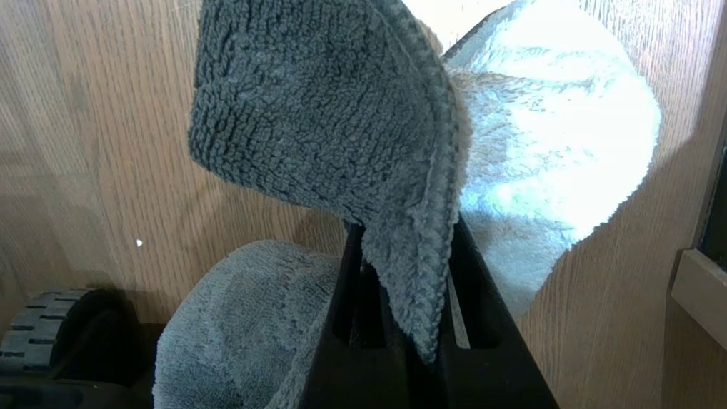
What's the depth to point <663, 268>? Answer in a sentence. The depth of point <663, 268> is 50.1 cm.
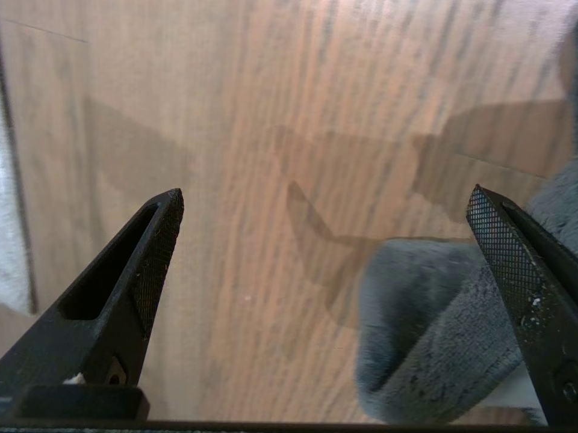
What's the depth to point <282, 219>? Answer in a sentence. The depth of point <282, 219> is 21.7 cm.
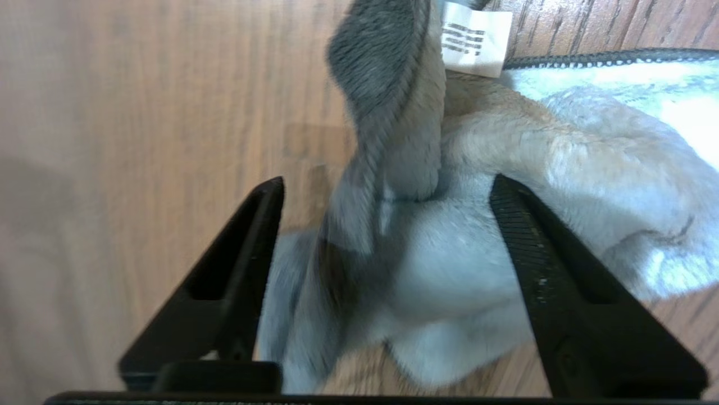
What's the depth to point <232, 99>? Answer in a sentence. The depth of point <232, 99> is 18.0 cm.
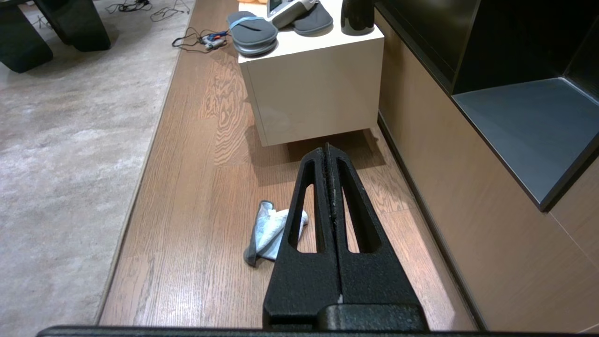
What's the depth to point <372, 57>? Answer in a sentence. The depth of point <372, 57> is 80.1 cm.
